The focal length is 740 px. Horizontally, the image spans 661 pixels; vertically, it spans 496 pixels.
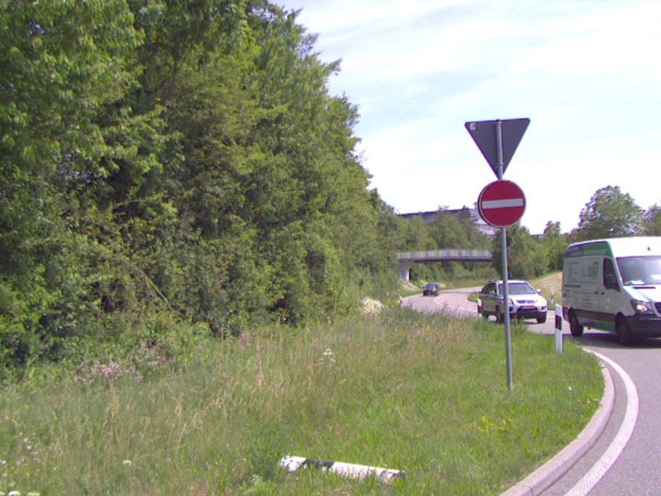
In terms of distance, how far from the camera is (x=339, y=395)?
852 centimetres

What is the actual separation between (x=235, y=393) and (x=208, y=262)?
1022 cm

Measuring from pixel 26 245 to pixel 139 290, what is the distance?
17.5 feet

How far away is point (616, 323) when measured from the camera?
18910mm

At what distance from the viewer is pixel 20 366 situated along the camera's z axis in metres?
10.9

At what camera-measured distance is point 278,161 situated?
22.9 metres

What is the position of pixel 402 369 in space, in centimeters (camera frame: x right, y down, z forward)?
(104, 173, 1110)

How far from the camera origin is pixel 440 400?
9045 millimetres

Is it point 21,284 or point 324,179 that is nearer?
point 21,284

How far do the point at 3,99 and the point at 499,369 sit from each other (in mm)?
8204

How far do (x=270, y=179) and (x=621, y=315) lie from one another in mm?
10080

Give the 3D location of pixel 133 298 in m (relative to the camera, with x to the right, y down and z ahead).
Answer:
(-4.59, 1.13, 16.85)

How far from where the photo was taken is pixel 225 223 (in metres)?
21.8

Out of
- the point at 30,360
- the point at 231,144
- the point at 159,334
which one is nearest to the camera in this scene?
the point at 30,360

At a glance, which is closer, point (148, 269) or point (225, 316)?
point (148, 269)

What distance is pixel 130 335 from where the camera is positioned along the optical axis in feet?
47.7

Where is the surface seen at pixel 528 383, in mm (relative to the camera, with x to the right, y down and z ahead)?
(2746, 1831, 10711)

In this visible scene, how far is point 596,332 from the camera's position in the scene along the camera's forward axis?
22.4 metres

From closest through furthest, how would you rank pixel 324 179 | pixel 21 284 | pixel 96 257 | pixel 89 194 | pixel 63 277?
1. pixel 21 284
2. pixel 63 277
3. pixel 96 257
4. pixel 89 194
5. pixel 324 179

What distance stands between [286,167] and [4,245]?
46.2 ft

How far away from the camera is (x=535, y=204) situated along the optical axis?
9894mm

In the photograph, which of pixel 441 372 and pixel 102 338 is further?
pixel 102 338

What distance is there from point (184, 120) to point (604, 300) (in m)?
11.4
